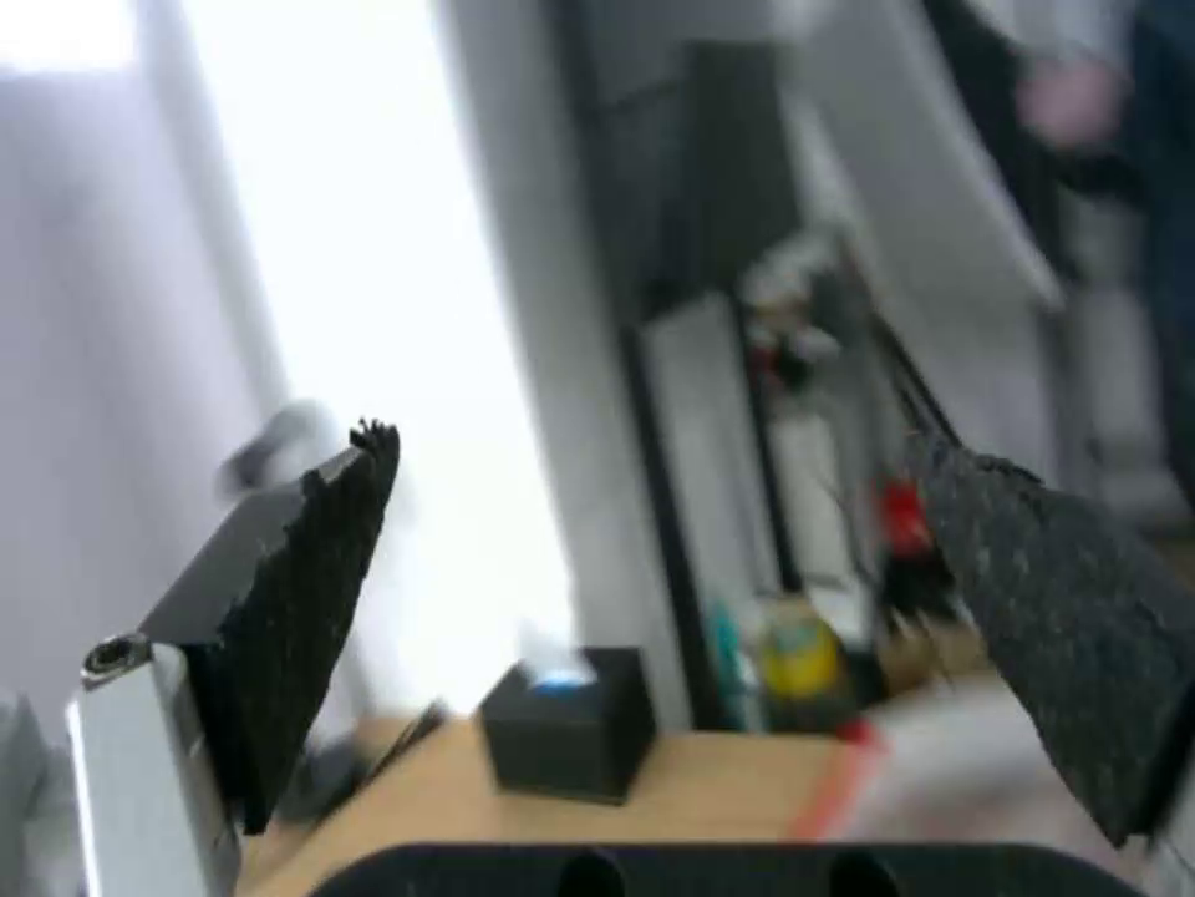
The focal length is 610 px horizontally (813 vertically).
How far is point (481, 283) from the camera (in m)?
0.82
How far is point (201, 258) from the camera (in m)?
1.06
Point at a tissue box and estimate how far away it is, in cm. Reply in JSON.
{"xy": [562, 743], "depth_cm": 75.2}
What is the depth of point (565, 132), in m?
0.87
